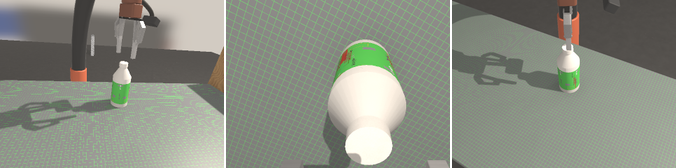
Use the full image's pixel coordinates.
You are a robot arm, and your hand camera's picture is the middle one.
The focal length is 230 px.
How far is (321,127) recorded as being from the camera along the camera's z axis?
33.9 centimetres

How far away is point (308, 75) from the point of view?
30.9cm

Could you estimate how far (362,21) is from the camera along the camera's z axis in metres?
0.276

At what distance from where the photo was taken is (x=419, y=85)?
30.0 centimetres

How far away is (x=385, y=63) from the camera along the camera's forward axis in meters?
0.212

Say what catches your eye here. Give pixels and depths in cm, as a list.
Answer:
- bottle (367,101): 16.4 cm

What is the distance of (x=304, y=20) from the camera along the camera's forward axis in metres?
0.282

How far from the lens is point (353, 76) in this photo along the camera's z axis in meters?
0.180

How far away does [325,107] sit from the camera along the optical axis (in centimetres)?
32.6
